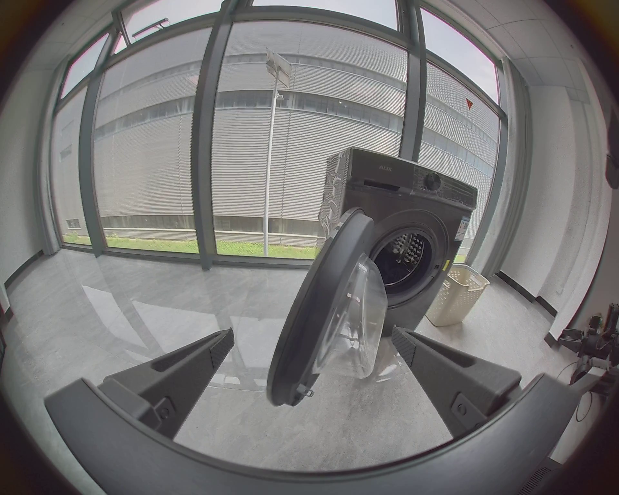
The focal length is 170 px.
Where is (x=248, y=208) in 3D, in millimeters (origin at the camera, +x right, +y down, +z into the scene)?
(-461, -288, 1213)

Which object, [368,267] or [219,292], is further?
[219,292]

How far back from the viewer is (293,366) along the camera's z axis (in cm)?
17.5

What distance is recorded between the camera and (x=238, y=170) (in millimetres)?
1080

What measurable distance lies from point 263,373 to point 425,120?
1924 millimetres

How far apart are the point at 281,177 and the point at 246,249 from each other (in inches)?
25.74

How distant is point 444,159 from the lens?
109.7 cm

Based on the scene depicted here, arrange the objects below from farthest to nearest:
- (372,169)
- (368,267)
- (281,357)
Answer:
1. (372,169)
2. (368,267)
3. (281,357)

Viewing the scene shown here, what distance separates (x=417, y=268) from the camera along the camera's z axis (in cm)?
68.0

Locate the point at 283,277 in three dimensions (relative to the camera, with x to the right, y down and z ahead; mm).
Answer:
(-194, 234, 1253)

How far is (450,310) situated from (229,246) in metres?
1.668

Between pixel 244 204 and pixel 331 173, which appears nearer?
pixel 331 173

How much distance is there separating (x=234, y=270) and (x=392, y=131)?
163.5cm

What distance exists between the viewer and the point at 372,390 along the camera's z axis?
0.545m

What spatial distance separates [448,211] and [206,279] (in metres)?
1.447

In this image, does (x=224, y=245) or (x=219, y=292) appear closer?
(x=219, y=292)

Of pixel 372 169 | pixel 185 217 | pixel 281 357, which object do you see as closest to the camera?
pixel 281 357

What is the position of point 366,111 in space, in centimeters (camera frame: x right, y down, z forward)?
(41.5, -98.0, 96.1)

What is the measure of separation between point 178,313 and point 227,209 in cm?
79.9

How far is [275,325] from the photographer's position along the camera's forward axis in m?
0.835

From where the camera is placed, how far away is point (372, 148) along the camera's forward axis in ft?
3.557

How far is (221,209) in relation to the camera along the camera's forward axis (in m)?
1.185

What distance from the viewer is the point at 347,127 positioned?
39.84 inches
